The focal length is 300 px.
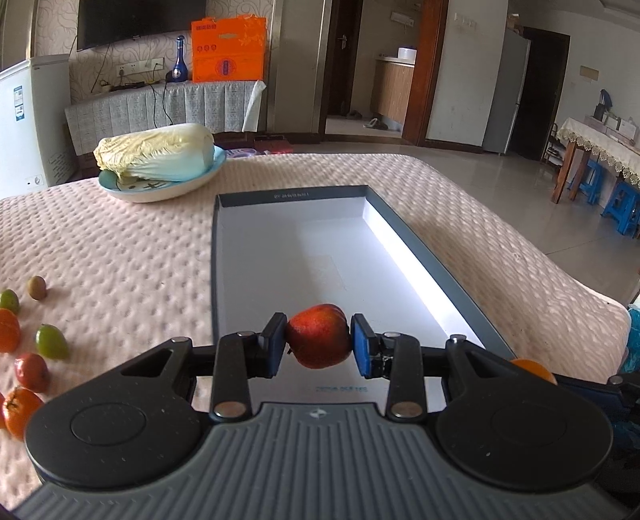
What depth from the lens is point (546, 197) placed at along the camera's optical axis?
6.732 feet

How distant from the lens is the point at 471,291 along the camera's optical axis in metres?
0.268

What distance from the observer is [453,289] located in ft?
0.694

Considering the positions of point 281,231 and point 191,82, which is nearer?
point 281,231

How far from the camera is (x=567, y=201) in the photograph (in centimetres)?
211.3

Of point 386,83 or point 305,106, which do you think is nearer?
point 305,106

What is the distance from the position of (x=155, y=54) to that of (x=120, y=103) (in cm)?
51.0

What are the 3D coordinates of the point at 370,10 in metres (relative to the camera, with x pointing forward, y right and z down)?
(2.569, 0.595, -2.771)

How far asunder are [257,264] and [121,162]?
280 millimetres

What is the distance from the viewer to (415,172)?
0.524 metres

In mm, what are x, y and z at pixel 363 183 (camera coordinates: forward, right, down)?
(454, 68, -105)

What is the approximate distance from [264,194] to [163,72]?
6.300 feet

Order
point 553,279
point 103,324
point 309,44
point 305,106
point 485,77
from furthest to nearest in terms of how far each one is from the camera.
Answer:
point 485,77 → point 305,106 → point 309,44 → point 553,279 → point 103,324

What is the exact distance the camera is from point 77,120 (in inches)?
46.53

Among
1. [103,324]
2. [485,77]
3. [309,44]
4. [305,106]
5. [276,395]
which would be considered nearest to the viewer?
[276,395]

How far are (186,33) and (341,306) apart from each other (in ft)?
6.713

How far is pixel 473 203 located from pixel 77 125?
194.5cm

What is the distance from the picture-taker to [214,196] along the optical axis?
37.9 cm

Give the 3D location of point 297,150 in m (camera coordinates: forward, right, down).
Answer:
(2.013, -0.151, -0.706)

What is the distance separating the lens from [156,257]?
0.880 feet

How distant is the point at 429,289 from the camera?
241 millimetres

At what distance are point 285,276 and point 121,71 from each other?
2.131 m

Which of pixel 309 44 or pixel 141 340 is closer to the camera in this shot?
pixel 141 340
